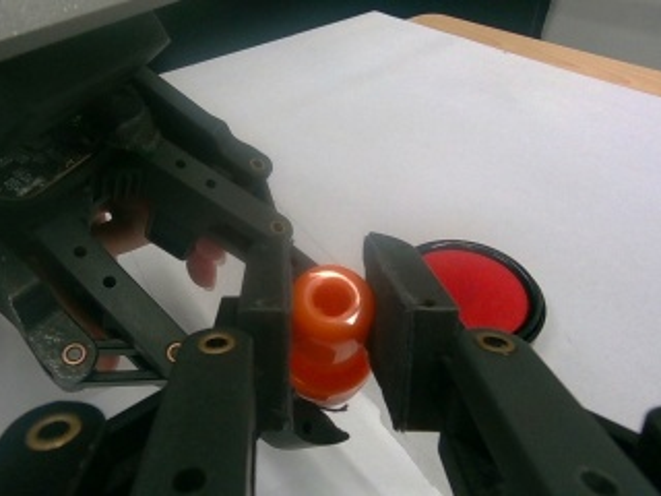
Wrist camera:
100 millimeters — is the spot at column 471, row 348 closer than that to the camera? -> yep
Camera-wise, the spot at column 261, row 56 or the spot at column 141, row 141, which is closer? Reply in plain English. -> The spot at column 141, row 141, I think.
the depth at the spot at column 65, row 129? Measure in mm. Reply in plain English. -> Close to 103 millimeters.
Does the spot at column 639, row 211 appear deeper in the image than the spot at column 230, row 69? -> nope
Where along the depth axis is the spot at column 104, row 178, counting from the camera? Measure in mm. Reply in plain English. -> It's 115 millimeters away.
